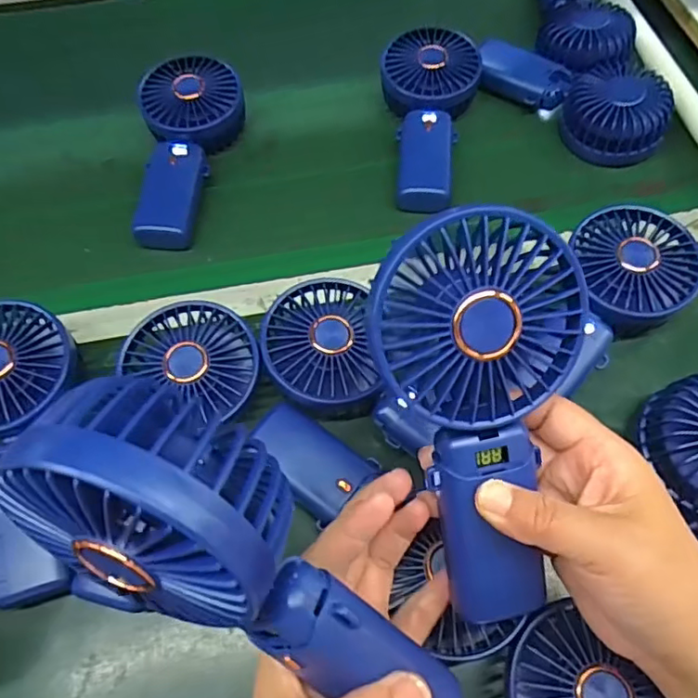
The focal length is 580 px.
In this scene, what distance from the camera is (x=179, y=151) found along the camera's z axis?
1.560 feet

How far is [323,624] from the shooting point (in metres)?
0.196

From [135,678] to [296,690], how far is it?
0.159 meters

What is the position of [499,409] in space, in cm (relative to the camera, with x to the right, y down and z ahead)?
(6.2, 2.5, 24.1)

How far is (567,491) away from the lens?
0.262 meters

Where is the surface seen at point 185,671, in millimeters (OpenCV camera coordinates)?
(-92, 182, 329)

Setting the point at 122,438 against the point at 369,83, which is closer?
the point at 122,438

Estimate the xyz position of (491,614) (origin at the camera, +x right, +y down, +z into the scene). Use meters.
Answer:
(0.065, 0.121, 0.265)

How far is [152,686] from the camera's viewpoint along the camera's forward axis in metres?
0.327

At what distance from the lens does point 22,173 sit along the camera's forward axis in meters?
0.509

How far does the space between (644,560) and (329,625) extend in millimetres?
123

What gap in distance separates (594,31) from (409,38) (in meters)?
0.167

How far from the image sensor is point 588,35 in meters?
0.523

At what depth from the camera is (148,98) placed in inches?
19.30

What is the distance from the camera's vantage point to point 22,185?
50.1 cm

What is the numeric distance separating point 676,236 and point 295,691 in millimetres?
378

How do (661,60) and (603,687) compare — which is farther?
(661,60)

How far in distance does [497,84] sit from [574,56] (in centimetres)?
7.1

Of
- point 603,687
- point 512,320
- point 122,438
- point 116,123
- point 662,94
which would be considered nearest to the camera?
point 122,438

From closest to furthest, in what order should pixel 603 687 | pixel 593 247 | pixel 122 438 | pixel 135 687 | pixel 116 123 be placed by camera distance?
pixel 122 438
pixel 603 687
pixel 135 687
pixel 593 247
pixel 116 123

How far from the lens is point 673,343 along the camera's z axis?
45.0 cm

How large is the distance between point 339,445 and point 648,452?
192 millimetres

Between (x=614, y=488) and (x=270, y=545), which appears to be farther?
(x=614, y=488)
